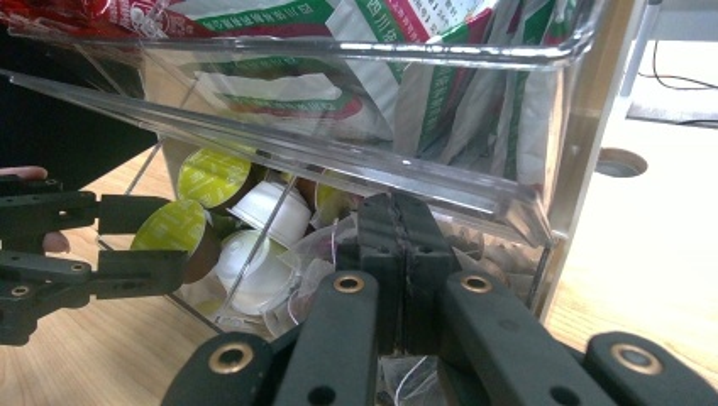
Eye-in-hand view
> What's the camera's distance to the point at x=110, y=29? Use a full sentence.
The camera is separated from the point at x=110, y=29 by 124 mm.
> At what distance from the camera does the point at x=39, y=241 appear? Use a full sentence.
The point at x=39, y=241 has a depth from the camera of 201 mm.
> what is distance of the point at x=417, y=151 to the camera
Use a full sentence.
From where the picture was taken, the point at x=417, y=151 is about 118 mm away.
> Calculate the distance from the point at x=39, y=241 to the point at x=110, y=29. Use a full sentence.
The 3D distance between the point at x=39, y=241 and the point at x=110, y=29 comes to 144 mm.
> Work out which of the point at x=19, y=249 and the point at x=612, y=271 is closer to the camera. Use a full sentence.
Between the point at x=19, y=249 and the point at x=612, y=271, the lens is nearest to the point at x=19, y=249.
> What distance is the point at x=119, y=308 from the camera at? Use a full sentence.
Seen from the camera, the point at x=119, y=308 lies at a depth of 300 mm.
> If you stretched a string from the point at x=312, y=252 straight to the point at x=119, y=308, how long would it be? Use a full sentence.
As the crow flies, the point at x=312, y=252 to the point at x=119, y=308 is 204 mm.
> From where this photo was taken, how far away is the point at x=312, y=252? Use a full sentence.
From the lens, the point at x=312, y=252 is about 206 mm away.
